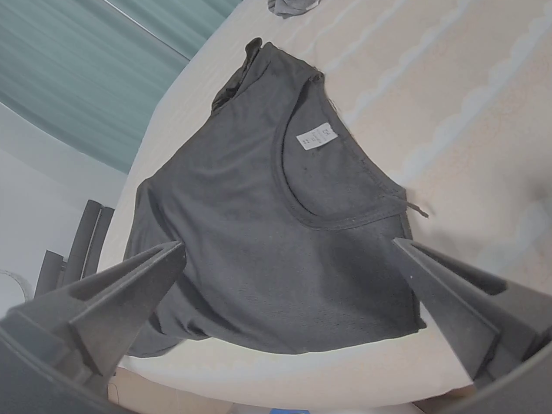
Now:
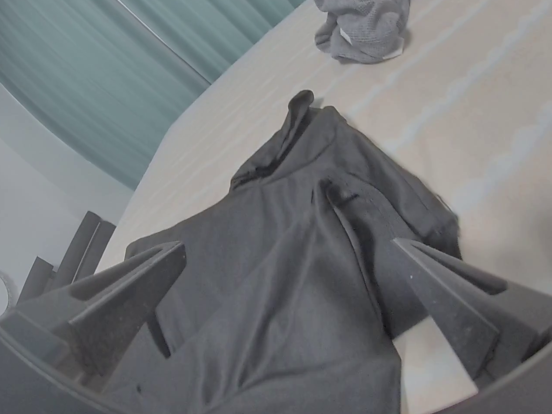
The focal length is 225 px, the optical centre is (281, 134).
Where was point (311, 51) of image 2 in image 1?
[266, 13]
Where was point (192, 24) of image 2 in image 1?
[167, 6]
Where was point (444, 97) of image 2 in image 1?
[332, 23]
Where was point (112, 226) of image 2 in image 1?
[112, 210]
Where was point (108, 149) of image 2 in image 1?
[100, 138]
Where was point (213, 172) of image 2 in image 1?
[200, 112]
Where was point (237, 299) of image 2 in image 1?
[218, 163]
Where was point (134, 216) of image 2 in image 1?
[137, 176]
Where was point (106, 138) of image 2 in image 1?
[97, 126]
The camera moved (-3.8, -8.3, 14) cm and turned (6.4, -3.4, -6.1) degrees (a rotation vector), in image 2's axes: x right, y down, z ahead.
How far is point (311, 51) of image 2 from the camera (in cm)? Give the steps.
In image 1: (266, 13)
Lens distortion: too large to triangulate
Estimated depth: about 45.8 cm
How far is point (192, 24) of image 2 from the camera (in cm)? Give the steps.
In image 1: (167, 6)
Lens distortion: too large to triangulate
Estimated depth: about 134.5 cm
